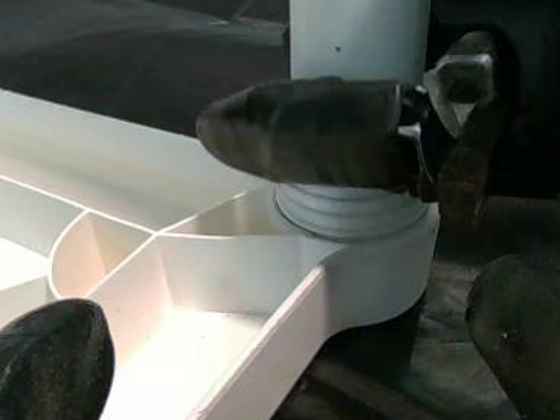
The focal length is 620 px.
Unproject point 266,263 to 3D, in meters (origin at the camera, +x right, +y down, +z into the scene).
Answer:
(-0.004, 0.016, 0.179)

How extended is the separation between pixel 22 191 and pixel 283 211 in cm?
9.5

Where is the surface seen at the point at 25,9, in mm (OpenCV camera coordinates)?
(-166, -131, 394)

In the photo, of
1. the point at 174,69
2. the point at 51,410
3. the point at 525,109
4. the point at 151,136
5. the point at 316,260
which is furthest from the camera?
the point at 174,69

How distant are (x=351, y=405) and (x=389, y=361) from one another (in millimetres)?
19

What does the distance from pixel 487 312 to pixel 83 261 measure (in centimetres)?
13.0

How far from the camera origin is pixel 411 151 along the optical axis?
140 mm

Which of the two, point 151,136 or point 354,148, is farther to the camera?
point 151,136

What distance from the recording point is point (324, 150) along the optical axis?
14.6cm

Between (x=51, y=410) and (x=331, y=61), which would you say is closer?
(x=51, y=410)

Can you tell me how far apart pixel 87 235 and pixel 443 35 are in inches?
4.66

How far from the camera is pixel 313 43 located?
153 mm

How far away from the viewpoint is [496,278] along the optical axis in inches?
3.84

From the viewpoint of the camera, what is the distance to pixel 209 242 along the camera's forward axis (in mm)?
178

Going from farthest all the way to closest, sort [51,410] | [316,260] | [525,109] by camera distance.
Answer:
[316,260], [525,109], [51,410]

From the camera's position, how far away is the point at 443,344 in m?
0.185

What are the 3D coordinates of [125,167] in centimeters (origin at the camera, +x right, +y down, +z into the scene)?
(-6.1, -1.7, 24.0)

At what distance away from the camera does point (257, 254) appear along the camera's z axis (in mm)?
178

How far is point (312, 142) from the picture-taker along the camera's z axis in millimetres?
147

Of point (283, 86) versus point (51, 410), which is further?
point (283, 86)

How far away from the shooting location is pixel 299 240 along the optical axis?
0.172 meters

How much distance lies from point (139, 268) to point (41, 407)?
0.343 ft

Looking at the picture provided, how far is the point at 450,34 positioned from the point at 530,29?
2.1 cm
